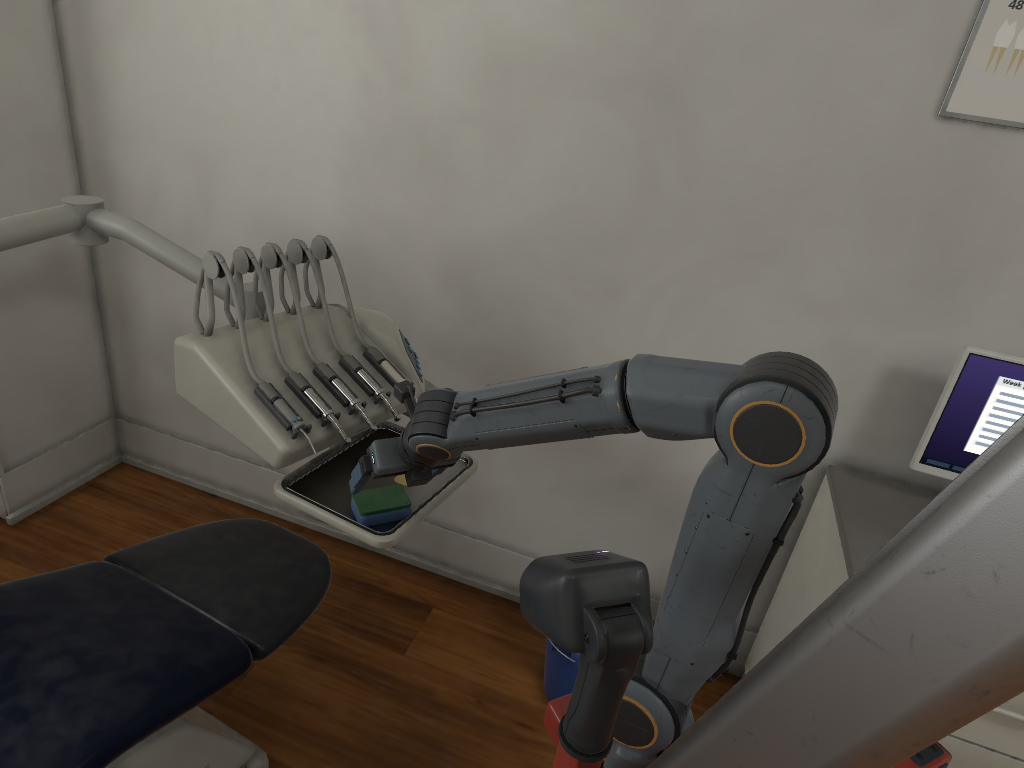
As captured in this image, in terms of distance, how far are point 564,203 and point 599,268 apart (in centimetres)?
17.3

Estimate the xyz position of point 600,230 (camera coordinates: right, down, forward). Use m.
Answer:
(0.206, -0.358, 1.509)

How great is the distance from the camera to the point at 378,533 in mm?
1108

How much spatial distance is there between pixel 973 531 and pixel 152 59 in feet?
6.73

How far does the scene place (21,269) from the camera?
1844 mm

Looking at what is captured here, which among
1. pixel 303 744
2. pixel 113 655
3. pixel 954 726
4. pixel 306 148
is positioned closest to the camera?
pixel 954 726

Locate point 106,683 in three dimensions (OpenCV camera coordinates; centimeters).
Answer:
(-63.0, 46.5, 100.5)

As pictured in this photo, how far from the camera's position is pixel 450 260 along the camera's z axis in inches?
65.30

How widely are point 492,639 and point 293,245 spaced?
3.975 feet

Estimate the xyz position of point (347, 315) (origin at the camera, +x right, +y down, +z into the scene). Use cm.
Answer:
(-36.6, -15.2, 143.9)

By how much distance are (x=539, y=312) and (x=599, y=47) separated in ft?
1.99

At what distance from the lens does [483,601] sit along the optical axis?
198.5 centimetres

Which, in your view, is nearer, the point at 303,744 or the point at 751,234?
the point at 751,234

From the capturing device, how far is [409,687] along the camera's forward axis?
1.68 m

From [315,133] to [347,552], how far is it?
126.4cm

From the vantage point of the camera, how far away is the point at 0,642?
3.378 ft

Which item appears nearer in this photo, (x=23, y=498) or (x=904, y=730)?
(x=904, y=730)

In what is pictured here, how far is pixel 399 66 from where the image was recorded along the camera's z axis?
151.0cm

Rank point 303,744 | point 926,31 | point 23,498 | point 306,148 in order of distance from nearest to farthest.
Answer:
point 926,31
point 303,744
point 306,148
point 23,498

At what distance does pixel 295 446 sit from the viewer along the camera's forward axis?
1.13 m

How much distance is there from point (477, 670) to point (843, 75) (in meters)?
1.64

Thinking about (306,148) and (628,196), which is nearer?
(628,196)

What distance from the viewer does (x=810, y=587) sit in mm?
1420
